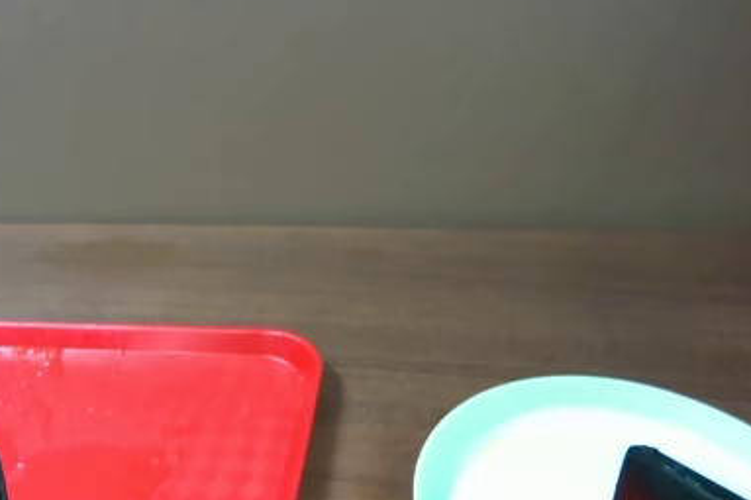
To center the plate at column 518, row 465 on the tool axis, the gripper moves 10.7 centimeters right and 17.2 centimeters down.
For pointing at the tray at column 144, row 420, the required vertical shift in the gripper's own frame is down.
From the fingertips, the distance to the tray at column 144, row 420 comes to 32.0 centimeters.
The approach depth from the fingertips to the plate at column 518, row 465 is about 18.0 centimeters.
